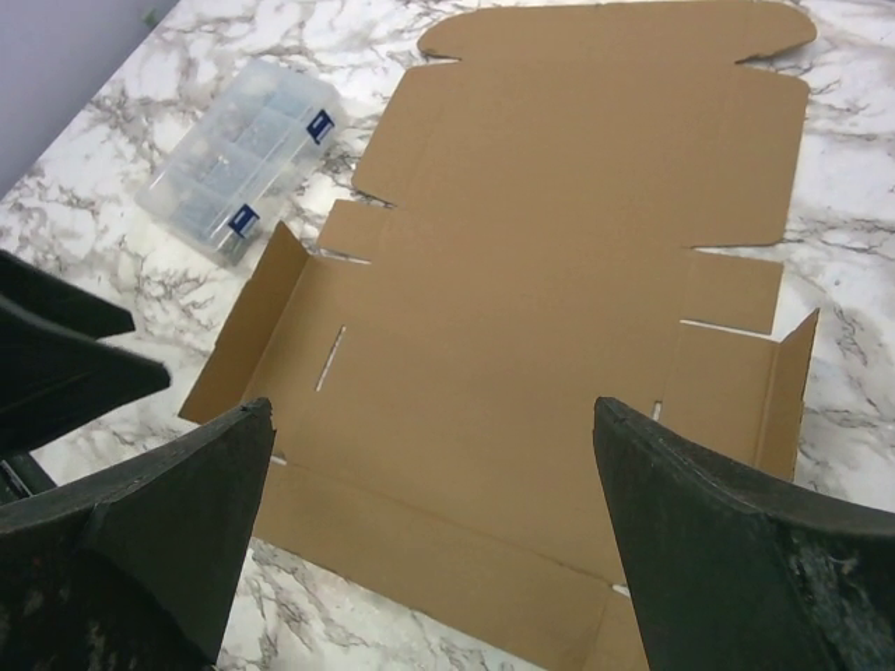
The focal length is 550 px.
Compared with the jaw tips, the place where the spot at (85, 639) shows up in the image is lower.
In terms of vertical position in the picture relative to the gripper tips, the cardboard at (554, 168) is further up.
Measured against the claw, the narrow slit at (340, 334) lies left.
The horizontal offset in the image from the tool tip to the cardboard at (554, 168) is 0.095 meters right.
